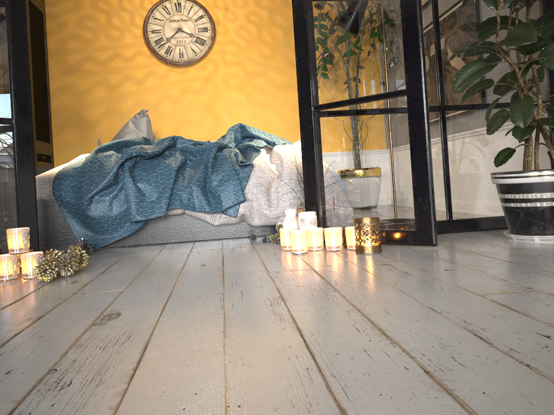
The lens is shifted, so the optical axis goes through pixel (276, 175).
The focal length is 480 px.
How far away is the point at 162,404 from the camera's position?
27.4 inches

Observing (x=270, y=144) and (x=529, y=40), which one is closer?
(x=529, y=40)

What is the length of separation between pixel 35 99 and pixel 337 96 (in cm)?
329

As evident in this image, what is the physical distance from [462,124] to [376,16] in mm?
762

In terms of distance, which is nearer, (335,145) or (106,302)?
(106,302)

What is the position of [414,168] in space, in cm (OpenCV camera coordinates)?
(57, -2, 200)

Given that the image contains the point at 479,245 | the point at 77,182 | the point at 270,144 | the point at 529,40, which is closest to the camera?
the point at 529,40

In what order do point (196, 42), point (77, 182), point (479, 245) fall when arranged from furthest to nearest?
1. point (196, 42)
2. point (77, 182)
3. point (479, 245)

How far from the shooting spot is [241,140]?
3.33 metres

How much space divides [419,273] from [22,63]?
1926mm

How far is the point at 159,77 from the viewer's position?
4895mm

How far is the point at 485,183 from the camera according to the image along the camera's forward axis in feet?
8.07

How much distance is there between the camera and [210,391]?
0.73 meters

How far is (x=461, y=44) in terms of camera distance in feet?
8.08

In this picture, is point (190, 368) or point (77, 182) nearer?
point (190, 368)

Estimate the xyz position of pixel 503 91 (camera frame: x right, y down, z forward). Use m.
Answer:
(1.07, -0.39, 2.25)

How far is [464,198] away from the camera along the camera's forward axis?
8.02 feet

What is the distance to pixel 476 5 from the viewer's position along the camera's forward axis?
248cm

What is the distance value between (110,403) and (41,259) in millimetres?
1323

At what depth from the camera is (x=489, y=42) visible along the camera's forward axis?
231cm

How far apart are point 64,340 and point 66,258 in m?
0.85

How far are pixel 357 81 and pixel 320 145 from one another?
0.35 meters

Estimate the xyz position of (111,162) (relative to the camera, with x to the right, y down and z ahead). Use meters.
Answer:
(-0.96, -0.07, 2.78)
